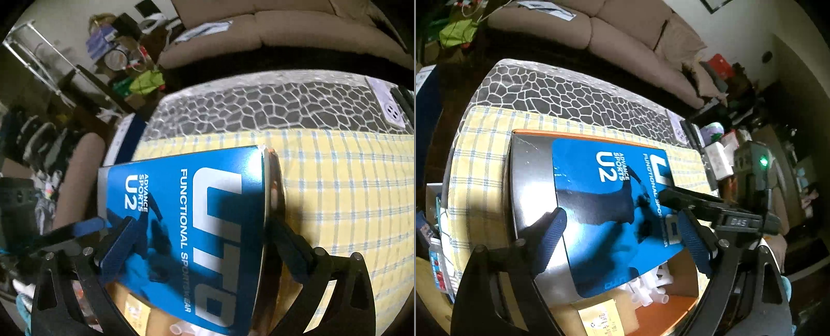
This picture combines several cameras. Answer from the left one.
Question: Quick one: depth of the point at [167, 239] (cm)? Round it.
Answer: Roughly 13cm from the viewpoint.

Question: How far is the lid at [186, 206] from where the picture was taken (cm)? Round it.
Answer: The lid at [186, 206] sits about 13cm away.

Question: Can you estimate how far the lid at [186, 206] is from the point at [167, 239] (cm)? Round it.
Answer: roughly 4cm

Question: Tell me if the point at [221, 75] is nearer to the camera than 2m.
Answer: Yes

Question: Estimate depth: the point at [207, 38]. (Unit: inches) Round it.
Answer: The point at [207, 38] sits about 24in away.

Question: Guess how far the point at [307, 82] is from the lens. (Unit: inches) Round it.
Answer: It's 10in away.

